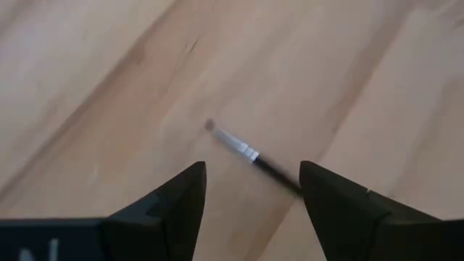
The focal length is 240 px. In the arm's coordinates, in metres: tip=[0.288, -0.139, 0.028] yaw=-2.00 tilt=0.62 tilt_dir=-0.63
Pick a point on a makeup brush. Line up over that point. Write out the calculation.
Makeup brush: at (226, 138)
Where the gripper would land: (242, 179)
Error right in the image ≈ -0.010 m
Error up in the image ≈ 0.025 m
Image right, in the arm's axes = (cos(yaw), sin(yaw)) = (cos(-2.00), sin(-2.00)) = (-0.416, -0.909)
Image up, in the arm's axes = (-sin(yaw), cos(yaw)) = (0.909, -0.416)
Move = error right · image right + error up · image up = -0.010 · (-0.416, -0.909) + 0.025 · (0.909, -0.416) = (0.027, -0.001) m
Goal = tip + move = (0.288, -0.139) + (0.027, -0.001) = (0.315, -0.140) m
Distance to move = √(0.027² + (-0.001)²) = 0.027 m
Lined up before the move (within 0.02 m)? 0.027 ≥ 0.02, so no
